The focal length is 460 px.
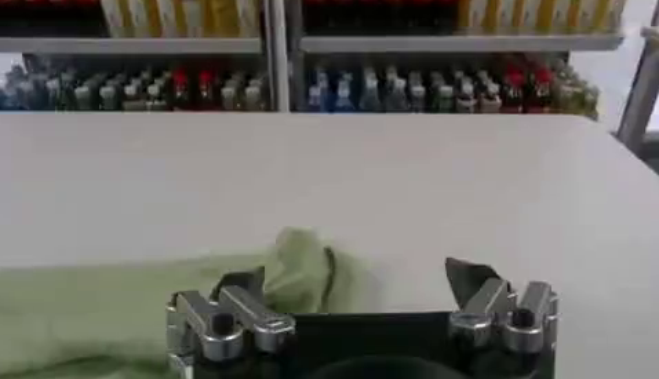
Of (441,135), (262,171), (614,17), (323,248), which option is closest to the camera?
(323,248)

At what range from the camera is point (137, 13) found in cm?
123.9

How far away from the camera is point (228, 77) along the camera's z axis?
143.2 centimetres

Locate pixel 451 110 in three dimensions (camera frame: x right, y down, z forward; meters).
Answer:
(0.362, -0.232, 1.333)

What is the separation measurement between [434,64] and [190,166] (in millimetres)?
1161

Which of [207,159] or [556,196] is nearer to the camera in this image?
[556,196]

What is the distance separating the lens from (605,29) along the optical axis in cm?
121.2

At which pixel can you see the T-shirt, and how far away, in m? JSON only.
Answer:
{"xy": [294, 265], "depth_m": 0.345}

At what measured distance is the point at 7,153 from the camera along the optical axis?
0.52 meters

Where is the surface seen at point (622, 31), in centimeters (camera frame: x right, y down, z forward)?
(80.8, -43.6, 120.5)

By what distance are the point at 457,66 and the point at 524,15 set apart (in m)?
0.29

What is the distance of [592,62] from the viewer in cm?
161.3

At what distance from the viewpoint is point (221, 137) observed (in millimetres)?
551

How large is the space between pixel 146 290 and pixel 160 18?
111.3 centimetres

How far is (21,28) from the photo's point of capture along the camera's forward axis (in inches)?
50.00

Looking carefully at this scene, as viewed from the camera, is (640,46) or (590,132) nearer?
(590,132)

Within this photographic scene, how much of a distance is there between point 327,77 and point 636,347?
1248mm

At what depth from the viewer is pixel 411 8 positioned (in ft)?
4.00
